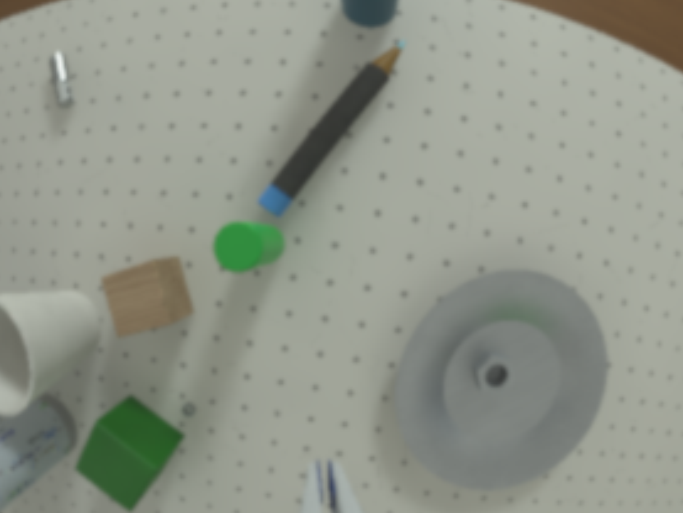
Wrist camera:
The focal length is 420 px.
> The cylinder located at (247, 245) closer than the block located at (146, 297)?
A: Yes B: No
A: Yes
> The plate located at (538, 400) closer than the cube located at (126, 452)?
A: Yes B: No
B: No
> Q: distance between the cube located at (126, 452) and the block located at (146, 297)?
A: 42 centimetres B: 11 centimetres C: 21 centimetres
B: 11 centimetres
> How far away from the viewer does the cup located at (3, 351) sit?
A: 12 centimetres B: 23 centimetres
B: 23 centimetres
